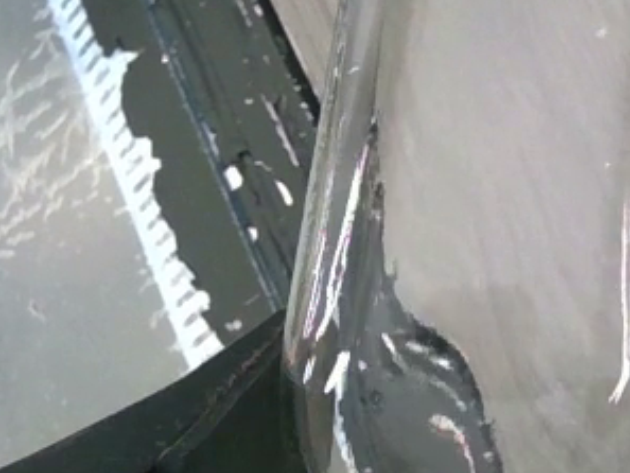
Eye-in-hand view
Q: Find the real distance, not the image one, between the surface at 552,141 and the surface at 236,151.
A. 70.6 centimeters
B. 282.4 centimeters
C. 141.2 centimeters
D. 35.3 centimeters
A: D
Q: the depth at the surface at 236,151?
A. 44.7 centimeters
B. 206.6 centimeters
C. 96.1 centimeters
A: A
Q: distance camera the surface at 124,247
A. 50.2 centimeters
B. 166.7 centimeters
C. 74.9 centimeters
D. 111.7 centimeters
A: A
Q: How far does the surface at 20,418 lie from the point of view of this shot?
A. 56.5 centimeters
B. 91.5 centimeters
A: A
